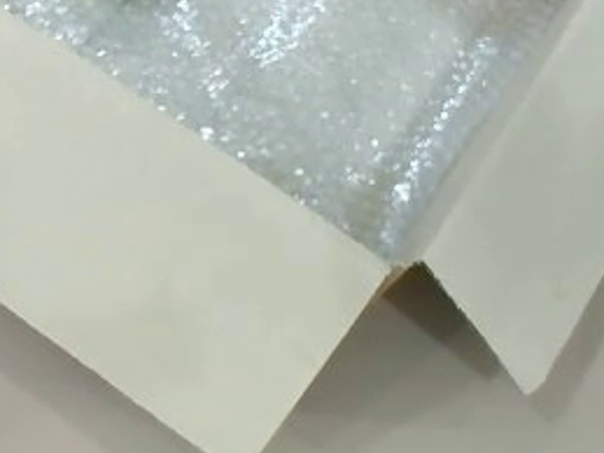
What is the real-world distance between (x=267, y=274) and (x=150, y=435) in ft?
0.404

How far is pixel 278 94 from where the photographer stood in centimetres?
49.2

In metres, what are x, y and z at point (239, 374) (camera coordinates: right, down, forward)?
(-0.029, 0.069, 0.392)

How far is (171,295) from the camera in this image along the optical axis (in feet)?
1.285

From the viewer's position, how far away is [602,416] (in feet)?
1.538

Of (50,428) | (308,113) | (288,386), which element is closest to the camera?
(288,386)

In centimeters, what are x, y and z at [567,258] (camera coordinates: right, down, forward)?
(13.9, 1.5, 42.8)

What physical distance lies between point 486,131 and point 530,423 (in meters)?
0.167

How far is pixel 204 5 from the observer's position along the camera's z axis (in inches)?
19.82

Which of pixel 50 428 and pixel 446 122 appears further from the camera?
pixel 446 122

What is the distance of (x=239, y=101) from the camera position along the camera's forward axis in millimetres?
487

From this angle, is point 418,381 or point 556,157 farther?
point 418,381

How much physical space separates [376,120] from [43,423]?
25.6 centimetres

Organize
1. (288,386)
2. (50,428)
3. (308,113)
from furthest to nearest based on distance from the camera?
(308,113) > (50,428) > (288,386)

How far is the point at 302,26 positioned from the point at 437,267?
0.205 metres

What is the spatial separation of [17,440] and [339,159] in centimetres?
23.8

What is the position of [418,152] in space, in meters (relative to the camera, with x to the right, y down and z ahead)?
(0.068, -0.043, 0.488)

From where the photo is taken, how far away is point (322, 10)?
0.512 meters

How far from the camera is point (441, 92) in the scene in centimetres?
50.4

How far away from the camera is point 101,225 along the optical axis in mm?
393

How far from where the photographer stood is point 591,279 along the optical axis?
0.445m

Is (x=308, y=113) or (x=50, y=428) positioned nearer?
(x=50, y=428)

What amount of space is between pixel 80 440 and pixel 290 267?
6.15 inches
